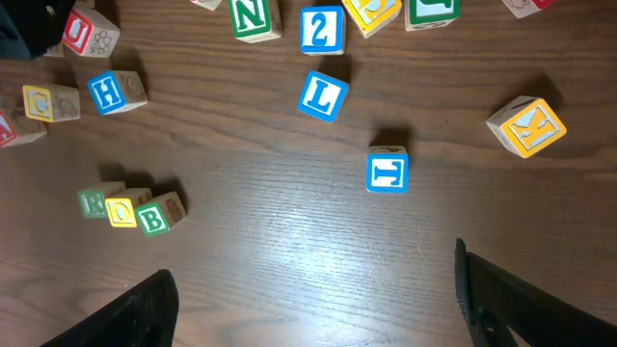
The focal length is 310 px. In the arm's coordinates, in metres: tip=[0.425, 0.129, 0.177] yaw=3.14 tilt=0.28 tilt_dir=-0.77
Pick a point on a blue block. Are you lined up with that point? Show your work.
Blue block: at (324, 92)
Going straight down, the gripper lands at: (349, 163)
Offset right in the picture ~ -0.017 m
Offset up in the picture ~ 0.060 m
Picture right, in the arm's axes = (cos(yaw), sin(yaw)) = (cos(3.14), sin(3.14)) = (-1.000, 0.002)
Picture up, in the arm's axes = (-sin(yaw), cos(yaw)) = (-0.002, -1.000)
Move = offset right * picture right + offset up * picture up = -0.017 * (-1.000, 0.002) + 0.060 * (-0.002, -1.000) = (0.017, -0.060) m
New position = tip + move = (0.425, 0.129) + (0.017, -0.060) = (0.442, 0.069) m
Length of the move = sqrt(0.017**2 + (-0.060)**2) = 0.062 m
Lined up (within 0.02 m)? 0.062 >= 0.02, so no
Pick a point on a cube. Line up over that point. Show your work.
Cube: at (525, 125)
Going straight down, the gripper lands at: (349, 163)
Offset right in the picture ~ 0.119 m
Offset up in the picture ~ 0.038 m
Picture right, in the arm's axes = (cos(yaw), sin(yaw)) = (cos(3.14), sin(3.14)) = (-1.000, 0.002)
Picture up, in the arm's axes = (-sin(yaw), cos(yaw)) = (-0.002, -1.000)
Move = offset right * picture right + offset up * picture up = 0.119 * (-1.000, 0.002) + 0.038 * (-0.002, -1.000) = (-0.119, -0.038) m
New position = tip + move = (0.425, 0.129) + (-0.119, -0.038) = (0.306, 0.091) m
Length of the move = sqrt((-0.119)**2 + (-0.038)**2) = 0.125 m
Lined up before moving (within 0.02 m)? 0.125 >= 0.02, so no
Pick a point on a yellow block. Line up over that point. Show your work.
Yellow block: at (373, 20)
Going straight down, the gripper lands at: (349, 163)
Offset right in the picture ~ 0.015 m
Offset up in the picture ~ 0.106 m
Picture right, in the arm's axes = (cos(yaw), sin(yaw)) = (cos(3.14), sin(3.14)) = (-1.000, 0.002)
Picture up, in the arm's axes = (-sin(yaw), cos(yaw)) = (-0.002, -1.000)
Move = offset right * picture right + offset up * picture up = 0.015 * (-1.000, 0.002) + 0.106 * (-0.002, -1.000) = (-0.015, -0.106) m
New position = tip + move = (0.425, 0.129) + (-0.015, -0.106) = (0.410, 0.023) m
Length of the move = sqrt((-0.015)**2 + (-0.106)**2) = 0.107 m
Lined up before moving (within 0.02 m)? 0.107 >= 0.02, so no
